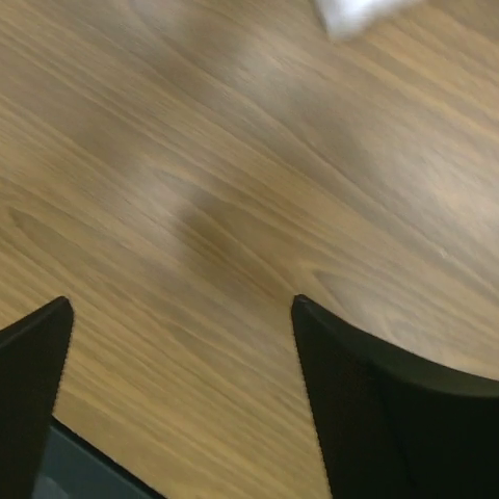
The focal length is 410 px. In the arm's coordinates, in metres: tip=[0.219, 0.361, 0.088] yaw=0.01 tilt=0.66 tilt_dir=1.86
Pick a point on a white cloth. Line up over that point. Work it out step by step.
White cloth: at (346, 18)
Where the gripper would land: (214, 256)
Error right in the image: about 0.059 m
Error up in the image: about 0.111 m
Image right, in the arm's axes = (cos(yaw), sin(yaw)) = (cos(0.01), sin(0.01)) = (1.000, 0.010)
Image up, in the arm's axes = (-sin(yaw), cos(yaw)) = (-0.010, 1.000)
Move = error right * image right + error up * image up = 0.059 * (1.000, 0.010) + 0.111 * (-0.010, 1.000) = (0.058, 0.112) m
New position = tip + move = (0.219, 0.361) + (0.058, 0.112) = (0.277, 0.473) m
Length of the move = sqrt(0.058^2 + 0.112^2) = 0.126 m
Lined up already (within 0.02 m)? 0.126 >= 0.02, so no
